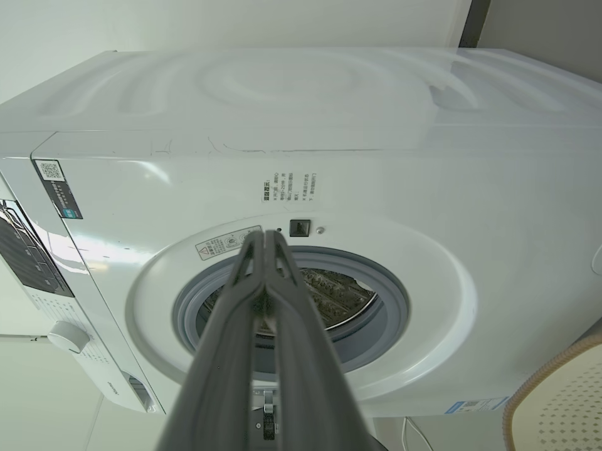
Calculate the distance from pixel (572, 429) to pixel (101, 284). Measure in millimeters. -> 719
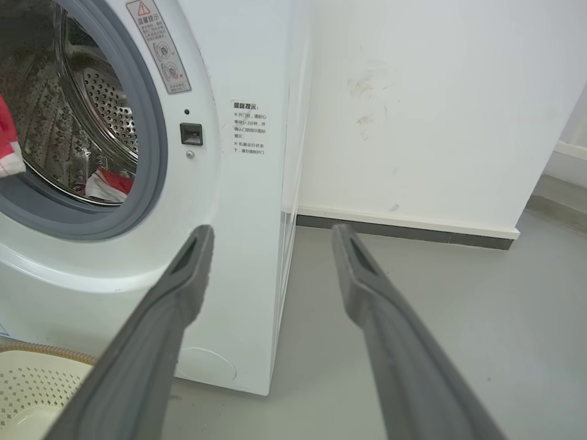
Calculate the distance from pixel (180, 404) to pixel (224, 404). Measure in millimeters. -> 79
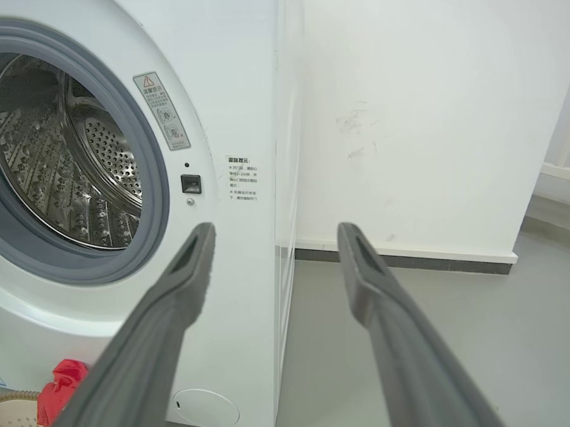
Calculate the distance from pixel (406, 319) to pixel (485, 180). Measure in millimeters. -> 972
